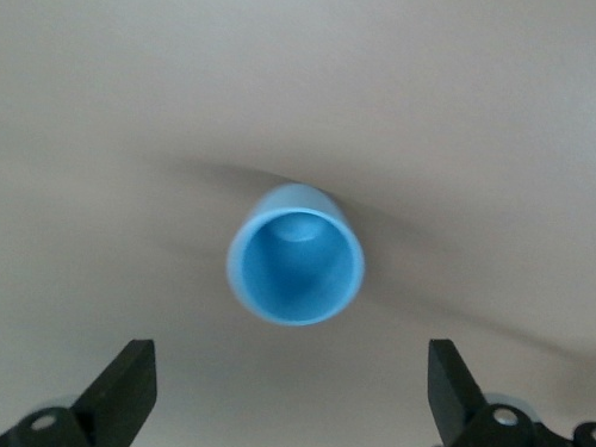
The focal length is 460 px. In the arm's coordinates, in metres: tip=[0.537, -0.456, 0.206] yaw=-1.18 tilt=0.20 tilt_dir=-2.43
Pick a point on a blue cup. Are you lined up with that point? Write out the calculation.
Blue cup: at (296, 253)
Spot straight below the gripper: (291, 197)
Gap right in the picture ≈ 0.002 m
Gap up in the picture ≈ -0.053 m
Picture right, in the arm's axes = (cos(yaw), sin(yaw)) = (cos(-1.18), sin(-1.18)) = (0.381, -0.925)
Picture up, in the arm's axes = (-sin(yaw), cos(yaw)) = (0.925, 0.381)
Move = gap right × picture right + gap up × picture up = 0.002 × (0.381, -0.925) + (-0.053) × (0.925, 0.381) = (-0.048, -0.022) m
Goal = tip + move = (0.537, -0.456) + (-0.048, -0.022) = (0.489, -0.478) m
Length of the move = √((-0.048)² + (-0.022)²) = 0.053 m
Lined up (within 0.02 m)? 0.053 ≥ 0.02, so no
